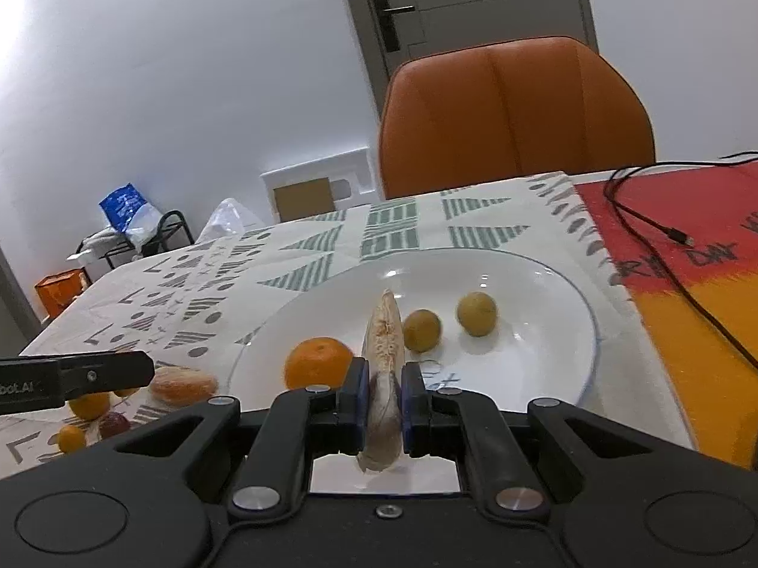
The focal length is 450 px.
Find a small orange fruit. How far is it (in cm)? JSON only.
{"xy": [87, 411], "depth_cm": 29.0}
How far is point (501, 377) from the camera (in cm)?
24.2
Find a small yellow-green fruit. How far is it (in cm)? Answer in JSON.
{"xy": [477, 314], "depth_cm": 27.3}
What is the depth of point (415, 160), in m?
0.71
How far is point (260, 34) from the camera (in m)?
1.56
